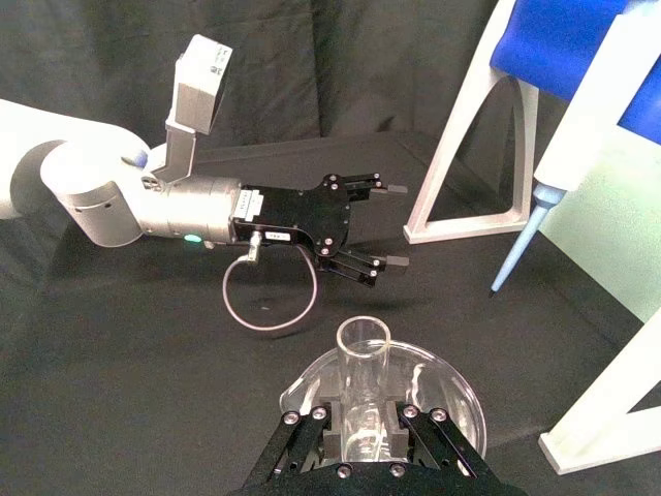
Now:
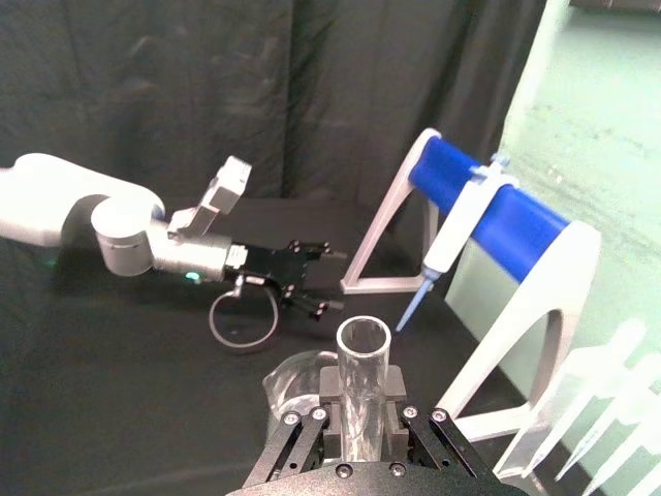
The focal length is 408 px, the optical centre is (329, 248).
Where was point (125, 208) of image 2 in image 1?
[88, 155]
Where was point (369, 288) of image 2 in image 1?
[444, 234]
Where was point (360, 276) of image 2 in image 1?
[430, 218]
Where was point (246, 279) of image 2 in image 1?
[265, 236]
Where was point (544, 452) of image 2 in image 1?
out of view
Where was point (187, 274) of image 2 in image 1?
[186, 237]
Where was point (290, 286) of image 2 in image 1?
[327, 240]
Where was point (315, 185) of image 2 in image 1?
[360, 115]
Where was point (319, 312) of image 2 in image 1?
[374, 273]
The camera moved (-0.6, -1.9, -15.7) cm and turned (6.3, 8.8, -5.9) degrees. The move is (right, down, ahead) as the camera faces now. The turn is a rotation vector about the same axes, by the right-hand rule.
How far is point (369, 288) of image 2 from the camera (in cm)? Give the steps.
Match in image 1: (444, 234)
Lens distortion: small
Corrected for the turn = (444, 234) rotated by (-6.3, -8.8, 5.9) degrees = (378, 287)
Disparity in x = 378 − 369 = 9 px, too small to triangulate
Estimated depth ≈ 67.2 cm
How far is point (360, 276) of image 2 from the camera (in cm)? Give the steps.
Match in image 1: (430, 218)
Lens distortion: small
Corrected for the turn = (430, 218) rotated by (-6.3, -8.8, 5.9) degrees = (366, 270)
Disparity in x = 366 − 360 = 6 px, too small to triangulate
Estimated depth ≈ 71.2 cm
